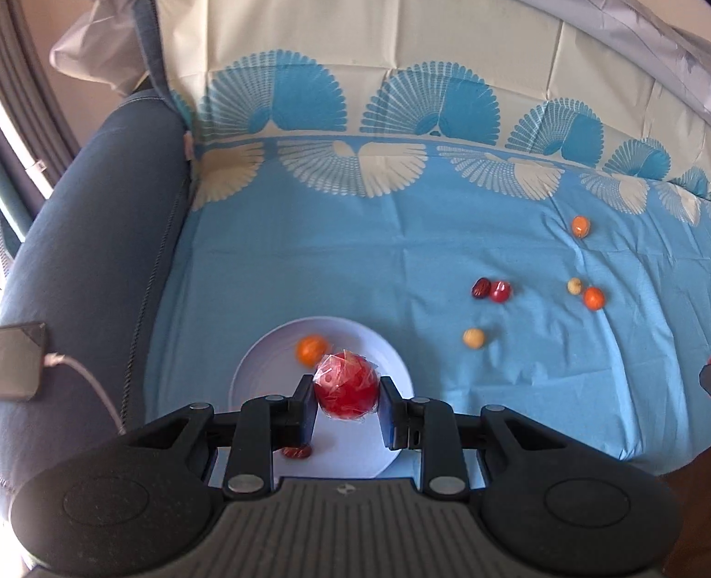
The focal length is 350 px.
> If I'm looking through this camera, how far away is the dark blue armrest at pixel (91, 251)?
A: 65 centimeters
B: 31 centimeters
B
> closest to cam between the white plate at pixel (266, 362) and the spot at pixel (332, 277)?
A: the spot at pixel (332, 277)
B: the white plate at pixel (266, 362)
B
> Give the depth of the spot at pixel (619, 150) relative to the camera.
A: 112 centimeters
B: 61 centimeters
B
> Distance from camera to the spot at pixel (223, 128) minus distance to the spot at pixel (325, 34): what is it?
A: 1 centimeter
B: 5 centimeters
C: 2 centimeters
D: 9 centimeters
D
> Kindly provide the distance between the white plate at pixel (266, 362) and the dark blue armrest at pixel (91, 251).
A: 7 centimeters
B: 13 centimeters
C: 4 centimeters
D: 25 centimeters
D
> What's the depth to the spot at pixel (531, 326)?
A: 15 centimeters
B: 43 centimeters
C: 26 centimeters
B
